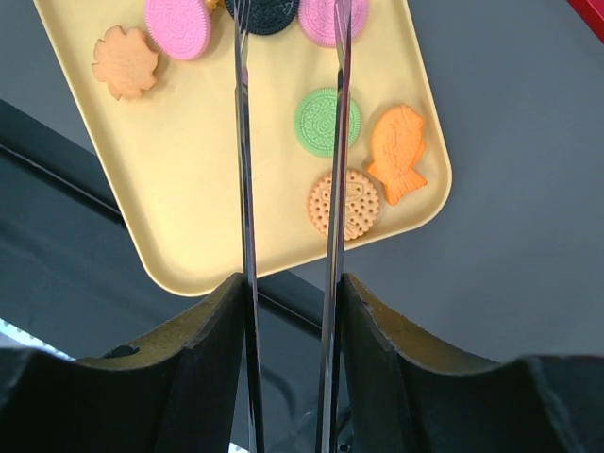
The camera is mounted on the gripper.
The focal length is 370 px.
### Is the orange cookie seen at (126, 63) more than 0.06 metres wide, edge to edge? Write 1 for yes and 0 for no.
0

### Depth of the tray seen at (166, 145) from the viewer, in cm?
25.6 centimetres.

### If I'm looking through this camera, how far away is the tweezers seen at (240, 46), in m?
0.239 metres.

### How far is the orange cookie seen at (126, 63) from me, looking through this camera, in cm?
23.4 centimetres.

